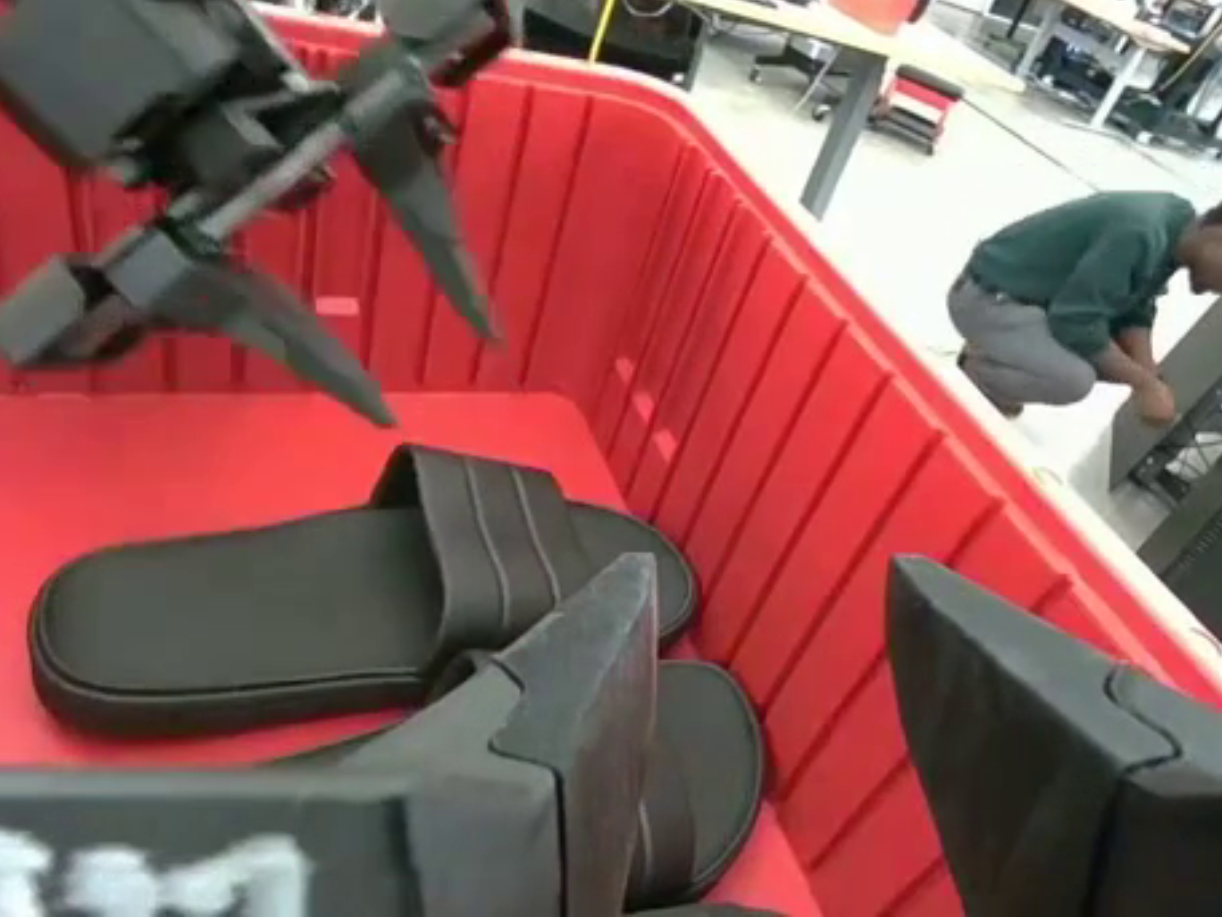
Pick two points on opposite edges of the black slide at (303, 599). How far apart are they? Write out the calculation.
Physical size ≈ 25.0 cm
Edges: (33, 663), (638, 521)
Apparent size = √((638 − 33)² + (663 − 521)²) = 621 px
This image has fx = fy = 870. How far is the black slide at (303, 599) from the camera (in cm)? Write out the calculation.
Depth = focal length × physical size ÷ apparent size = 870 × 25.0 ÷ 621 = 35.0 cm
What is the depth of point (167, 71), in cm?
20.3
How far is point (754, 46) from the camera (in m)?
4.516
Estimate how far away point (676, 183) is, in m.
0.429
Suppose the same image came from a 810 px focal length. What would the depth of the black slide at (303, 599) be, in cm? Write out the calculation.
Depth = focal length × physical size ÷ apparent size = 810 × 25.0 ÷ 621 = 32.6 cm
